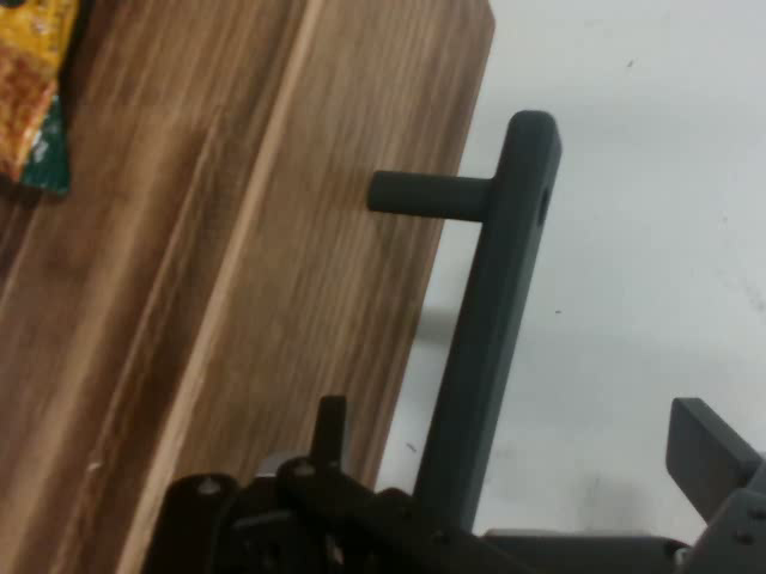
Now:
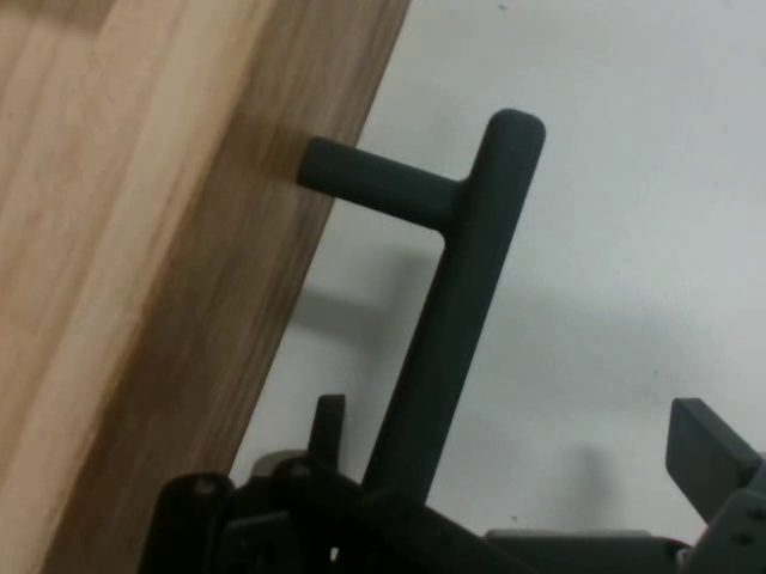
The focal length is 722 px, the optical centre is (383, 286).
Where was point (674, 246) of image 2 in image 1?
out of view
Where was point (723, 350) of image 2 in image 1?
out of view
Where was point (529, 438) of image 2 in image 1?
out of view
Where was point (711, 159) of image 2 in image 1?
out of view
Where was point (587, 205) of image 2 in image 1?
out of view
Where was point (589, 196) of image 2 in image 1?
out of view
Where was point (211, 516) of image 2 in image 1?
on the gripper
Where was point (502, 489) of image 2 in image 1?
out of view
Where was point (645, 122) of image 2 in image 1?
out of view
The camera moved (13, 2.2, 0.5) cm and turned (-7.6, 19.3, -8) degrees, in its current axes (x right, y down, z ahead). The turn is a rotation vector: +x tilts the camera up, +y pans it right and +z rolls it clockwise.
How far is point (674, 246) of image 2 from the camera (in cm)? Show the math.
In image 1: out of view, so can't triangulate
Depth ≈ 24.6 cm
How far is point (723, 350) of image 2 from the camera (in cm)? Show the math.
In image 1: out of view, so can't triangulate
Depth ≈ 23.8 cm
